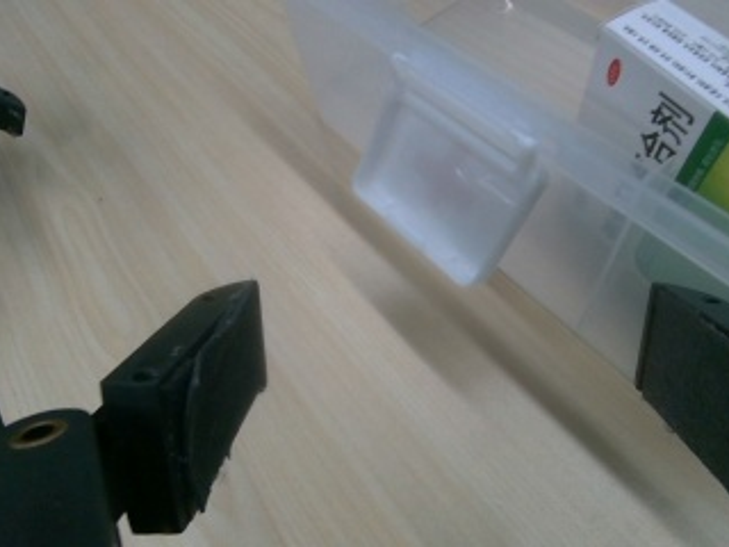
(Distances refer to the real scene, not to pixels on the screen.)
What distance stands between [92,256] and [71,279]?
15mm

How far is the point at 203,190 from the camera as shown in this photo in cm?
28.6

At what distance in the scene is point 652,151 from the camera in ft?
0.549

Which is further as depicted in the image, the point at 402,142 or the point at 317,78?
the point at 317,78

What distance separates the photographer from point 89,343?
0.247 meters

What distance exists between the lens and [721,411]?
72 millimetres

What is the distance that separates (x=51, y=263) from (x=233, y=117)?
0.131 m

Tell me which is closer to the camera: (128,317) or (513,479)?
(513,479)

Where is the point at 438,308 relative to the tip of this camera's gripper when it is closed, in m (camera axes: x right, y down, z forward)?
(0.016, 0.010, 0.114)

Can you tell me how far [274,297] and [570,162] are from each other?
0.501ft

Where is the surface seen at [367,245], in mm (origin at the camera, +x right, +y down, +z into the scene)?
(2, -14, 249)

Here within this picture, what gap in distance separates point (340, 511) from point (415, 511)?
2.9 cm

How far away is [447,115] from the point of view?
6.26 inches

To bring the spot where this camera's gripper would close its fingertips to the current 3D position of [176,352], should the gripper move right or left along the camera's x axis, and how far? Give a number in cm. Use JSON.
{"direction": "left", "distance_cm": 4.5}

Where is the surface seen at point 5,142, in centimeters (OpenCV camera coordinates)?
(-22.7, -8.4, 33.3)

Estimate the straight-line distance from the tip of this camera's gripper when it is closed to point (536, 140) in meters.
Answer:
0.061

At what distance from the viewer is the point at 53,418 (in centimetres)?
6.6

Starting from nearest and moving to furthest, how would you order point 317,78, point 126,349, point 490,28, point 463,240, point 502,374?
1. point 463,240
2. point 502,374
3. point 126,349
4. point 317,78
5. point 490,28

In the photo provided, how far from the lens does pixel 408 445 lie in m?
0.197

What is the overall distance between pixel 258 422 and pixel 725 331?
0.181m

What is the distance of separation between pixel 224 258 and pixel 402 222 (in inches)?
4.46

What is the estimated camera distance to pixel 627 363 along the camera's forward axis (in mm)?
190

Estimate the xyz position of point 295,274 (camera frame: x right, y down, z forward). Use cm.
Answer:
(-3.3, 0.1, 24.8)

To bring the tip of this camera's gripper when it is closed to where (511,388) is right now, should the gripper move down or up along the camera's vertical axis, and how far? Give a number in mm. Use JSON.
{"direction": "down", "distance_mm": 41}

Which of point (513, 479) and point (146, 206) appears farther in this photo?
point (146, 206)

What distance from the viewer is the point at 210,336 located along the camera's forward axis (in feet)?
0.258

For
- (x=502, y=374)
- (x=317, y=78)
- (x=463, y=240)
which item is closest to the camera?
(x=463, y=240)
